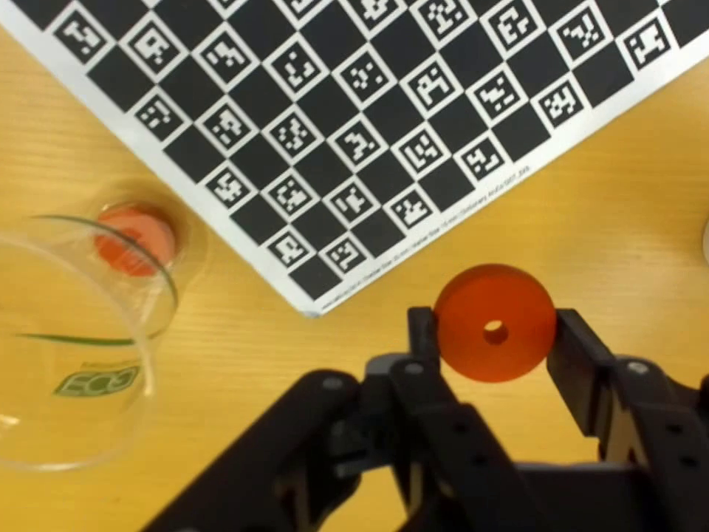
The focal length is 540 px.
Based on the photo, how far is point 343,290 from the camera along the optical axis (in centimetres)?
27.8

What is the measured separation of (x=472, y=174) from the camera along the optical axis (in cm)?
24.5

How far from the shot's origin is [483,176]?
245 mm

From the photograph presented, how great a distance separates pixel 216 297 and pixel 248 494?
0.701 feet

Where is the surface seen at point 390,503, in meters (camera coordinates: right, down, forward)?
(0.024, 0.156, 0.354)

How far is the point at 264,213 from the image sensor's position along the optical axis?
10.21 inches

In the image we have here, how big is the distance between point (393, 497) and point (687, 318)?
0.209 m

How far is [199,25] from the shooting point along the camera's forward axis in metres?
0.221

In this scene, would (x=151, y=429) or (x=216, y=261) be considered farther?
(x=151, y=429)

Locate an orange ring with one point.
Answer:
(495,302)

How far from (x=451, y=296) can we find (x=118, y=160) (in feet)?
0.606

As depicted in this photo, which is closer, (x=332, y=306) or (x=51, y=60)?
(x=51, y=60)

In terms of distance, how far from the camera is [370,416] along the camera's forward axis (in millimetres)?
116

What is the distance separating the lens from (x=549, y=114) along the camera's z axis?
0.756 feet

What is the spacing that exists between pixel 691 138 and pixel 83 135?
279mm

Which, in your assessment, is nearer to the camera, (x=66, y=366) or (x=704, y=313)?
(x=66, y=366)

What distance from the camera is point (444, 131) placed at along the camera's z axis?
0.236 m

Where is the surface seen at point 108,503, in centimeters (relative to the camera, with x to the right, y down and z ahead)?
(-16.2, 15.7, 37.1)
